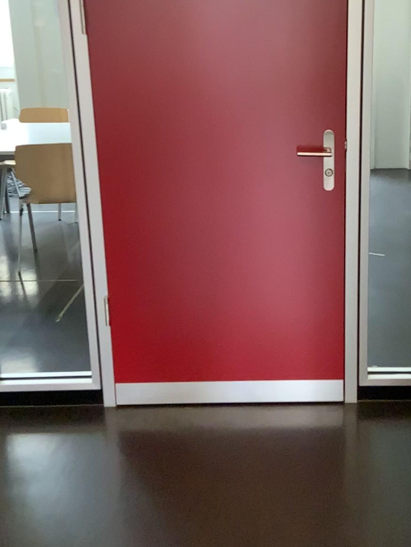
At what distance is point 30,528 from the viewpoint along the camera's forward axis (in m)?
2.47

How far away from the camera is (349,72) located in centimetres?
257

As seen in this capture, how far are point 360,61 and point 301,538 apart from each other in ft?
5.21

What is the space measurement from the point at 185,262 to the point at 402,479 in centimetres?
111

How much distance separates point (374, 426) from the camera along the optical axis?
115 inches

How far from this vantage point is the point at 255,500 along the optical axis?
8.36ft

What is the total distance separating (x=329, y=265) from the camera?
2.86 meters

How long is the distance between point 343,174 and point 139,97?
806 mm

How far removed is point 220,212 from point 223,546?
45.5 inches

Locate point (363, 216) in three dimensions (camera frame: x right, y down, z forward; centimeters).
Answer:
(60, -21, 276)

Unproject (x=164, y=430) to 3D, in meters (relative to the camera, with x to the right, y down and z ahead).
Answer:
(-0.16, 0.60, 2.98)

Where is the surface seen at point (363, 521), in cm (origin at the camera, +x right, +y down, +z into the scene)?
(50, 78, 240)

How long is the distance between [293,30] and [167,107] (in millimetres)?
541

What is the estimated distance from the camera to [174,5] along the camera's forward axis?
8.49ft

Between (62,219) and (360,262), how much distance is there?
7.62 feet

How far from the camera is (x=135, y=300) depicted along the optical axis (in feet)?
9.80

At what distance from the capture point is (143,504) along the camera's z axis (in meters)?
2.56

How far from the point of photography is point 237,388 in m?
3.05
